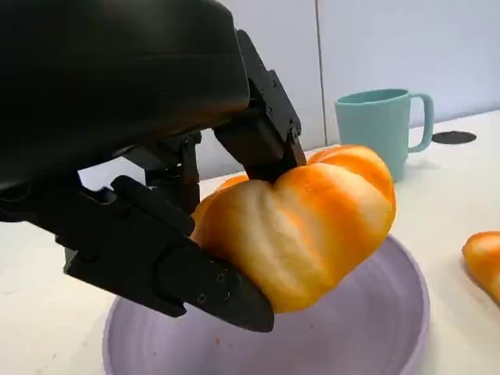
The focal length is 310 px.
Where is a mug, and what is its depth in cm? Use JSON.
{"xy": [372, 117], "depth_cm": 32.7}
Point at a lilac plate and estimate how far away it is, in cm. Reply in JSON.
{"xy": [367, 328], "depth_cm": 18.9}
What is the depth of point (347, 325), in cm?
19.6
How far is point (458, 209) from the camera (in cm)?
29.9
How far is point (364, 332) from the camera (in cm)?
18.8
